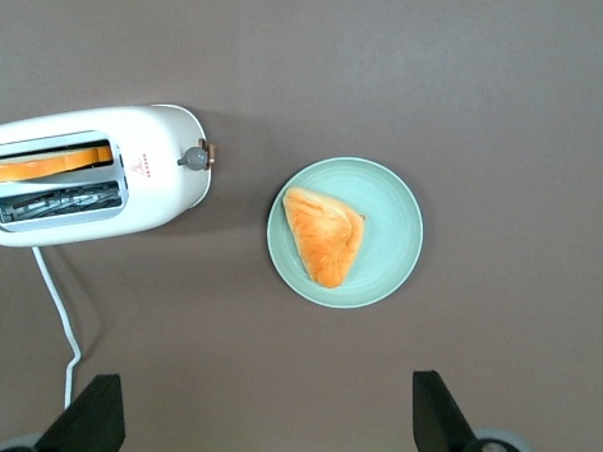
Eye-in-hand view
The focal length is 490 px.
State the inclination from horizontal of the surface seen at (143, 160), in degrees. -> 4 deg.
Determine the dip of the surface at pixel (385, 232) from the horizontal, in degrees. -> 5 deg.
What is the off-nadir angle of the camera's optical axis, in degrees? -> 13 deg.
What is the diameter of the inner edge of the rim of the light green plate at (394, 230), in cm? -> 19 centimetres.
